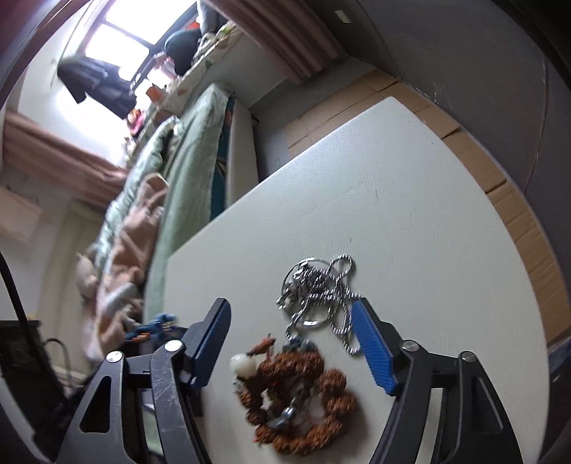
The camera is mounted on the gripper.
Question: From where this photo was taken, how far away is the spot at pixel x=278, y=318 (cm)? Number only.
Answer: 17.6

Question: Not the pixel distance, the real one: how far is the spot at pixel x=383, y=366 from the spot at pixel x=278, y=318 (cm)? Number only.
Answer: 11.7

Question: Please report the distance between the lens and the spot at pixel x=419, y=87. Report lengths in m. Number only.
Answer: 0.608

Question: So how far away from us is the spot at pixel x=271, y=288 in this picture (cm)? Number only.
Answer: 19.1

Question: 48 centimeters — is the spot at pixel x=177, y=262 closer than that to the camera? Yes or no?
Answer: yes

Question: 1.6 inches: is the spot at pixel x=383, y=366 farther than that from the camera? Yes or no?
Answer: yes

